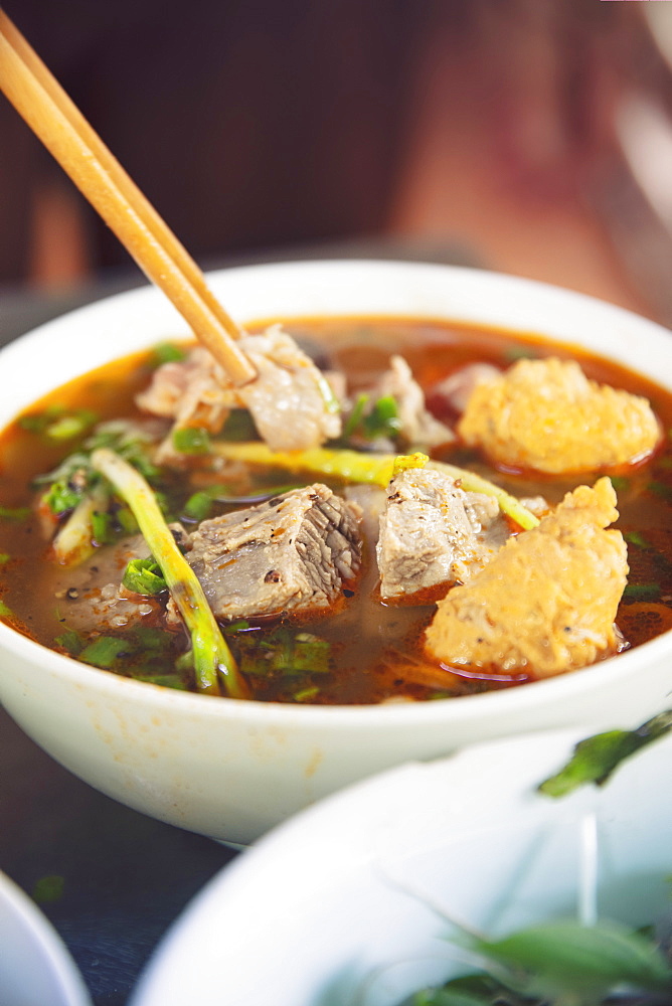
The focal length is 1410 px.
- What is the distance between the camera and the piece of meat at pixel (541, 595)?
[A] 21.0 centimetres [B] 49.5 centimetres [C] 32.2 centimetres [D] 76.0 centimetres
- [C] 32.2 centimetres
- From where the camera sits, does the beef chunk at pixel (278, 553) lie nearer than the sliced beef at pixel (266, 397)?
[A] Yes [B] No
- [A] Yes
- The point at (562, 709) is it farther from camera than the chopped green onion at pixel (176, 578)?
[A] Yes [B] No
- [B] No
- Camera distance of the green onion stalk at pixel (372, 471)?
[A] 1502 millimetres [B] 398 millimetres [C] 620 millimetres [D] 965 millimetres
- [B] 398 millimetres
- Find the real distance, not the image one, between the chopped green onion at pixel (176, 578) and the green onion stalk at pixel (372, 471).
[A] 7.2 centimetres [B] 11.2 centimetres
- [A] 7.2 centimetres
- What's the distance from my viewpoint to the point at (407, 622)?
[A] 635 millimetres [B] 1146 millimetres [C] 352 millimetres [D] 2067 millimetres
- [C] 352 millimetres
